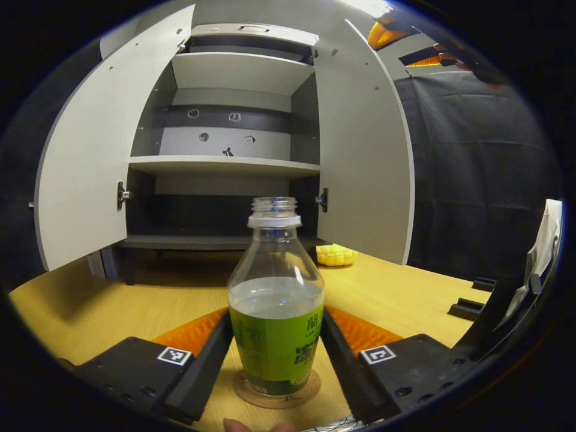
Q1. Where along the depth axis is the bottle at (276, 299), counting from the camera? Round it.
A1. about 0.09 meters

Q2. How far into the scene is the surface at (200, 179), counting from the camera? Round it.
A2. about 0.60 meters

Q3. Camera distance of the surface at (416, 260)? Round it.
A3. about 1.03 meters

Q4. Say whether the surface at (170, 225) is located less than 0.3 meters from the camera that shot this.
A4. no

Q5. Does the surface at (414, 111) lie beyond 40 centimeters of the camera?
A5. yes

